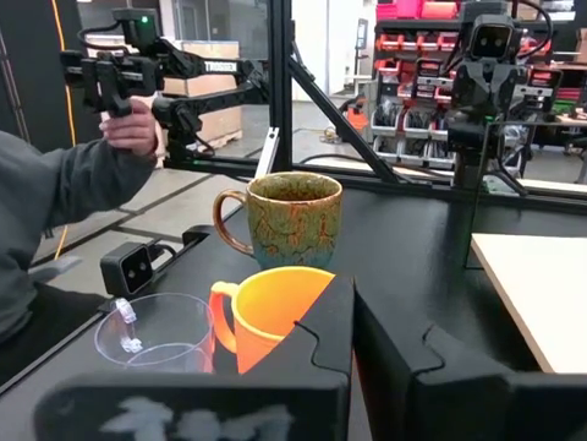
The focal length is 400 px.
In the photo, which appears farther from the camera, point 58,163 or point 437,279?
point 58,163

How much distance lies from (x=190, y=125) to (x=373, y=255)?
51.6 centimetres

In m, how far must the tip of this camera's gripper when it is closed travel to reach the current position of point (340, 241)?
0.437

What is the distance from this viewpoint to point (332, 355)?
2.44 inches

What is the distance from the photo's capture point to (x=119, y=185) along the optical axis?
1.923ft

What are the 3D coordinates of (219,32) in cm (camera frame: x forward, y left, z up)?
(392.1, 72.6, 184.9)

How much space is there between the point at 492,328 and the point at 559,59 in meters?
3.857

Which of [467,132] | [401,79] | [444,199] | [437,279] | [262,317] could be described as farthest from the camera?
[401,79]

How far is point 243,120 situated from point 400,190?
3.201 m

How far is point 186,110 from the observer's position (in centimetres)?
80.6

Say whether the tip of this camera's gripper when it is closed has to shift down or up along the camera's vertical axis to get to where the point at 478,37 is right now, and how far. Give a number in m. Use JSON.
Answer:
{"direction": "up", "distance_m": 0.267}

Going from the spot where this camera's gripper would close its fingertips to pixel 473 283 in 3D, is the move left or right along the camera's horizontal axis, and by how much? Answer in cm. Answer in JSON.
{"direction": "right", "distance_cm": 19.6}

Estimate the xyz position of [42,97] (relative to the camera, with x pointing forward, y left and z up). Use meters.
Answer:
(2.036, 1.266, 0.620)

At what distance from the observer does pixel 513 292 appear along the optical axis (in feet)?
1.160

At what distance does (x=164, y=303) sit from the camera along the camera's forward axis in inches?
11.37

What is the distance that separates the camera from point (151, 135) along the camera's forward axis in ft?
1.848

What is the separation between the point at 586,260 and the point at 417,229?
22.0 centimetres

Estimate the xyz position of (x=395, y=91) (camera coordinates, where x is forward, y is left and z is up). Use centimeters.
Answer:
(212.3, -55.5, 69.9)

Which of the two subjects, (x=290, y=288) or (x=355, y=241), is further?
(x=355, y=241)

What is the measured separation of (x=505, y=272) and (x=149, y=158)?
1.601ft

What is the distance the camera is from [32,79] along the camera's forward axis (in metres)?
1.984

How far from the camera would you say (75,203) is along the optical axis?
0.587 metres

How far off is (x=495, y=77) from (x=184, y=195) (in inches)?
97.82

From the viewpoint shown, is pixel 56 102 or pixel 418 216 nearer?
pixel 418 216

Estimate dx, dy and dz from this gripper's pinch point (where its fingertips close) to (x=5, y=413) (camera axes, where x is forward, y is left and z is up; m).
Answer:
(0.179, 0.220, -0.118)

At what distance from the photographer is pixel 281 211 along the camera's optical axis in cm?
38.4

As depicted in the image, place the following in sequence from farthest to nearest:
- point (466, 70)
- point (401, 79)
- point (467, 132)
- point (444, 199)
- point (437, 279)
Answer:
point (401, 79) > point (444, 199) > point (467, 132) > point (466, 70) > point (437, 279)
